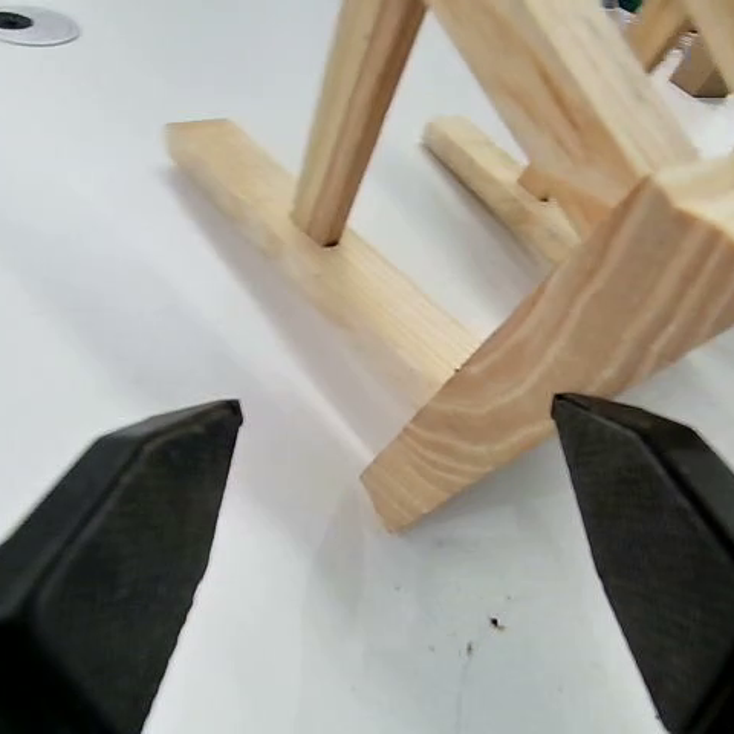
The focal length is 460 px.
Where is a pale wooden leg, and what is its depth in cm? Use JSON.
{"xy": [710, 237], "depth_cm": 7.5}
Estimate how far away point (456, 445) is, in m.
0.159
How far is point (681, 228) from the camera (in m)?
0.077
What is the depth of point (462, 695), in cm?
16.8
